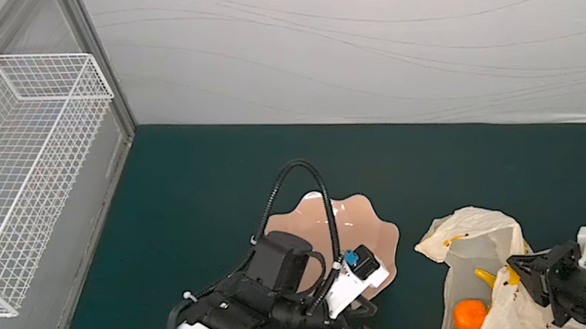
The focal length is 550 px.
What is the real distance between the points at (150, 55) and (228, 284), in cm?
66.6
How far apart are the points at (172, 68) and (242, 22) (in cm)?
20.1
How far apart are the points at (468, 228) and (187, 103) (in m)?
0.722
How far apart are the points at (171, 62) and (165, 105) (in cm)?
11.9
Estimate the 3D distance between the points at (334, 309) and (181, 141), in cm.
70.6
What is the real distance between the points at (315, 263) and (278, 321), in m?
0.079
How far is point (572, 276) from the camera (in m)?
0.689
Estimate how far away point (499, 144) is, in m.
1.237
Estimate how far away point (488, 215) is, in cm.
85.1
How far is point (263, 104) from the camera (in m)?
1.230
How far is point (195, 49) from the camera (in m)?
1.095
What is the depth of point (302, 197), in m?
1.036
